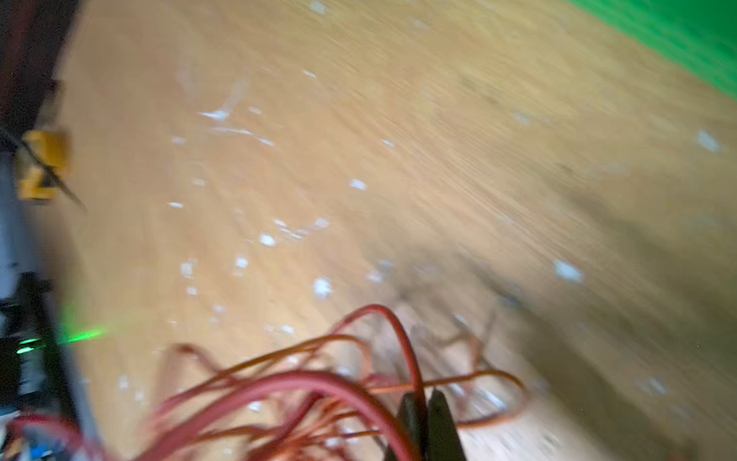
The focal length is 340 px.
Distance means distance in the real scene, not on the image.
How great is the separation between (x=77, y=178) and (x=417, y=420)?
435mm

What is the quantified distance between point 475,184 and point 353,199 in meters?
0.064

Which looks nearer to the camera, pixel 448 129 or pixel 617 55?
pixel 617 55

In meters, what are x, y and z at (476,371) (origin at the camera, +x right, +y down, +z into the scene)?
(0.043, 0.052, 0.129)

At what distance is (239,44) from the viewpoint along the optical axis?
24.2 cm

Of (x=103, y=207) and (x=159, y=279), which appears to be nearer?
(x=159, y=279)

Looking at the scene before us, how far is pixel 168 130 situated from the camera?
28.8cm

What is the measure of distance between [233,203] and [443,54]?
157 millimetres

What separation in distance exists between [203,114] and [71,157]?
0.230m

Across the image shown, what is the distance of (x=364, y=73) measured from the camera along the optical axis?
174 mm

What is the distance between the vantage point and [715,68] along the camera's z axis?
8.6 centimetres

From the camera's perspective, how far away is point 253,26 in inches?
9.23

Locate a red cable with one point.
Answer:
(305, 381)

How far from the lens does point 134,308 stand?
0.295 m

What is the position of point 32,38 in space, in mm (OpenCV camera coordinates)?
(-410, -225, 482)

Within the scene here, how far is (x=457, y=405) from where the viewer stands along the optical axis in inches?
5.23

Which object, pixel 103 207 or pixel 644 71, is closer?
pixel 644 71

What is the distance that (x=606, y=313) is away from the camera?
0.103 metres
